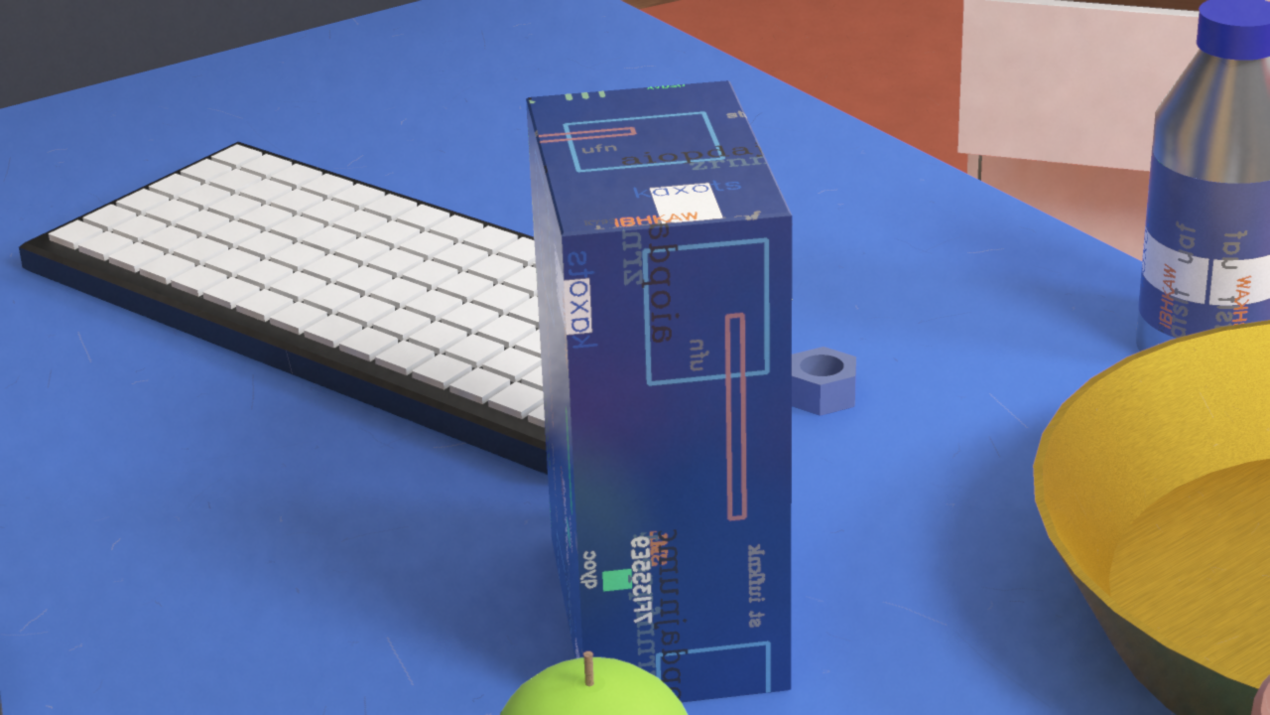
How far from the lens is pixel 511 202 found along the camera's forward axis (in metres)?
1.046

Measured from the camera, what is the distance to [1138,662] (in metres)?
0.706

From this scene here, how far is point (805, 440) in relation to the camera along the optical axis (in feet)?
2.821

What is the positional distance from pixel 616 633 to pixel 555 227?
131 millimetres

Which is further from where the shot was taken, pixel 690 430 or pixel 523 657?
pixel 523 657

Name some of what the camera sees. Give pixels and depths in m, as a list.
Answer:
- nut (824,380): 0.870 m
- bottle (1210,183): 0.851 m

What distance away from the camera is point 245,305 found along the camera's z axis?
36.63 inches

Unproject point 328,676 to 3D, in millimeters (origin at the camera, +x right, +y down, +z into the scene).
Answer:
(-98, 102, 743)

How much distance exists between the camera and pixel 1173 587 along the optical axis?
30.10 inches

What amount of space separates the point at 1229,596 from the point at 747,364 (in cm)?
20.0

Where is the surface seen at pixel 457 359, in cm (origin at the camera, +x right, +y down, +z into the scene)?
(-6.8, 0.1, 89.1)

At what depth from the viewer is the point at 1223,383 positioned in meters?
0.829

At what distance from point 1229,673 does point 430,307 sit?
381mm

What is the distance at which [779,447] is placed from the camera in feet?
2.245

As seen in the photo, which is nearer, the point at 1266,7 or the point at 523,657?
the point at 523,657

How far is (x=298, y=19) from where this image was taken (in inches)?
48.58

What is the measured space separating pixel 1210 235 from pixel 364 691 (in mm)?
357
